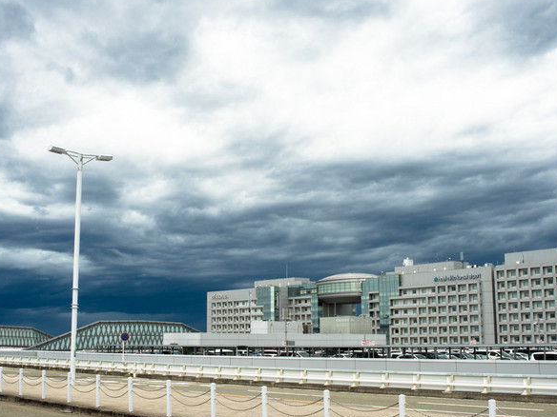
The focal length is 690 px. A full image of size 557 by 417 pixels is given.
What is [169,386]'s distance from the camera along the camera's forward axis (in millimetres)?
18714

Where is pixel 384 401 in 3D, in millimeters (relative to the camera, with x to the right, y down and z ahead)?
(3774, 6899, 25009)

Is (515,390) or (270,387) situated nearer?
(515,390)

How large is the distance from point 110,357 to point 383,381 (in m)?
30.2

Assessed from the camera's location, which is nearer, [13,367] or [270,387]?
[270,387]

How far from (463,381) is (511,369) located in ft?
18.3

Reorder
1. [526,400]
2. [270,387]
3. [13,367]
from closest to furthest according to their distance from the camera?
[526,400], [270,387], [13,367]

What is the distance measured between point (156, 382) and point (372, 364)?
11425 mm

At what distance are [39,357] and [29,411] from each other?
134ft

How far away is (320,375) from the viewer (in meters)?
34.2

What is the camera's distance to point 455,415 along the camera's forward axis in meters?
19.2

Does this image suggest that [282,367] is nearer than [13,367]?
Yes

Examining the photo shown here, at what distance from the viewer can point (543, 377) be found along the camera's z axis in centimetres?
2623

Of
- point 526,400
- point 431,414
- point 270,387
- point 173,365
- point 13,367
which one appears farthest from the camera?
point 13,367

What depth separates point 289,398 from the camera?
26589 millimetres

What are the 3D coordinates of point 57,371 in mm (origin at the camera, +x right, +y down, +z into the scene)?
(-16287, 12055, 50308)

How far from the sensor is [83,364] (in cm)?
5067

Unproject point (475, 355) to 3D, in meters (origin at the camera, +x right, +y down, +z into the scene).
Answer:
(18.16, 13.63, 65.12)

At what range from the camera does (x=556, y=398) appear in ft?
84.1

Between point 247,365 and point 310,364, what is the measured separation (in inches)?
201

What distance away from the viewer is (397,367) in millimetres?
35219

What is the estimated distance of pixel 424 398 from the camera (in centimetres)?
2748

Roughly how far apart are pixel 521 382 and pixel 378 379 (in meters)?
6.75
